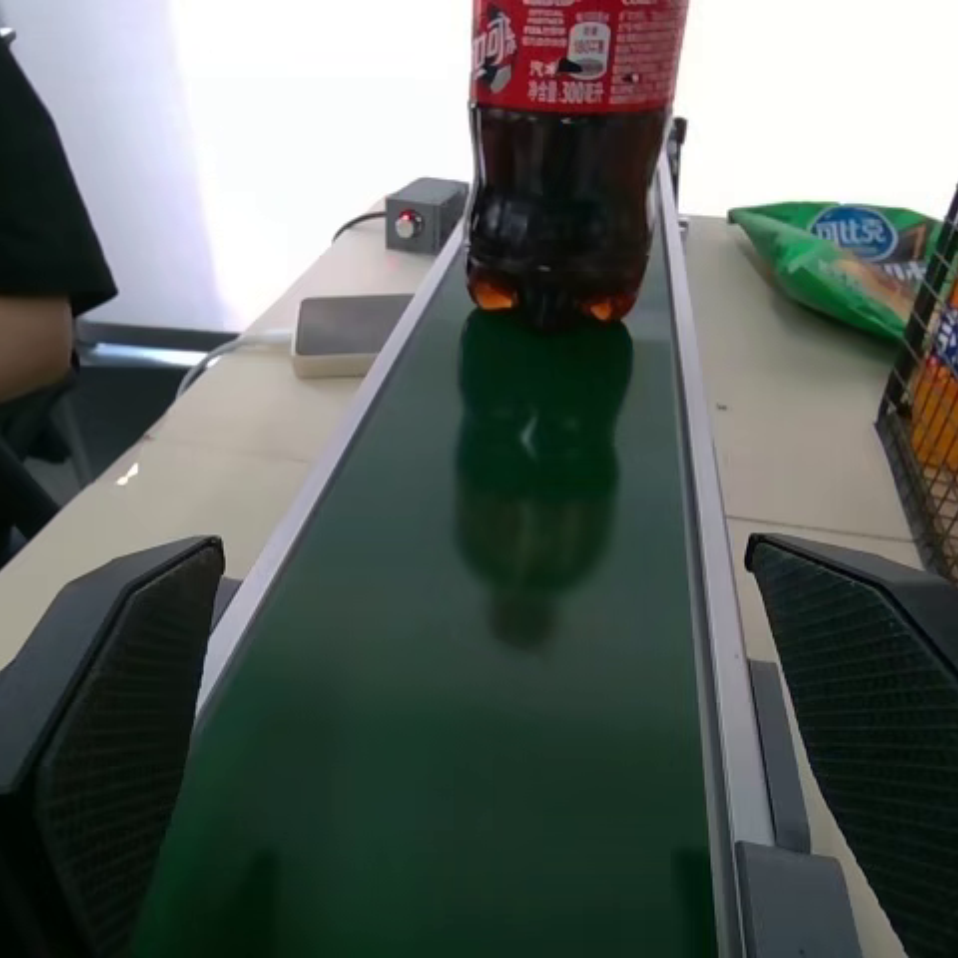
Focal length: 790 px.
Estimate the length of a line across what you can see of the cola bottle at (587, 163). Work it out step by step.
Physical span ≈ 5.4 cm
Edges: (476, 162), (656, 165)
Apparent span = √((656 - 476)² + (165 - 162)²) = 180 px
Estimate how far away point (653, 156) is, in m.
0.237
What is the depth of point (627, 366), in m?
0.237
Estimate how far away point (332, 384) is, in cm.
39.1
